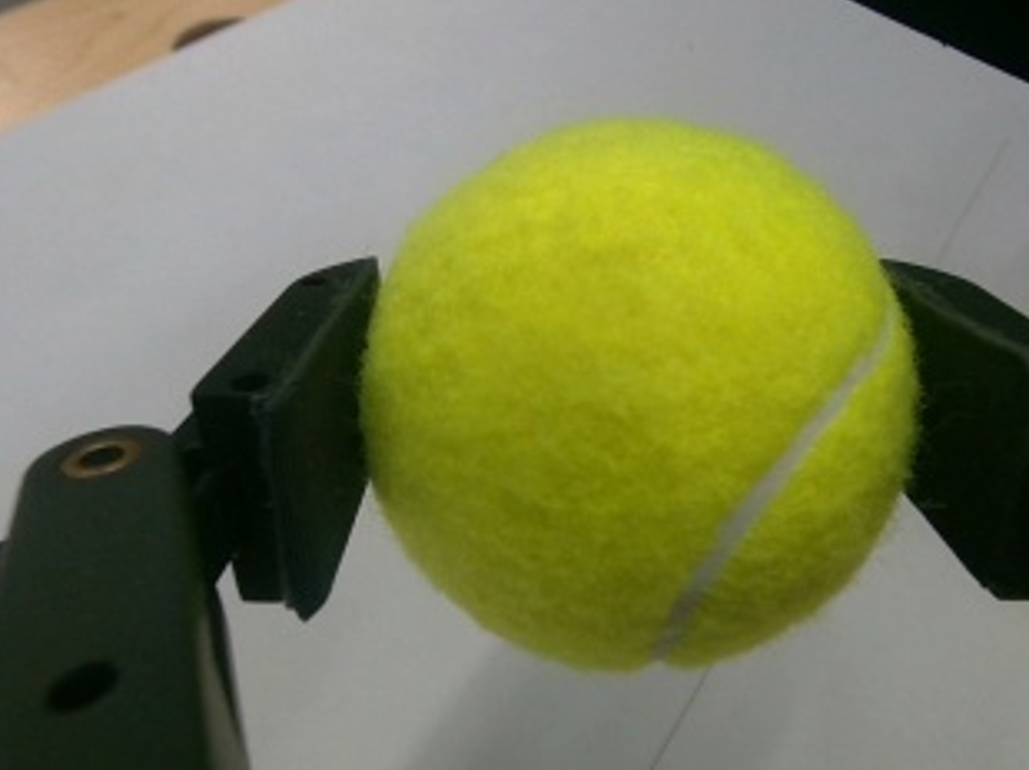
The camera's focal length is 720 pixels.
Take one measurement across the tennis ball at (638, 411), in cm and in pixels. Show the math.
Real size: about 5.0 cm
Endpoints: (638, 121), (638, 665)
Size in the image = 665 - 121 = 544 px
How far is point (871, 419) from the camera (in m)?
0.061
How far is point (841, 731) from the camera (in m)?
0.182
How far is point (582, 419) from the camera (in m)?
0.055
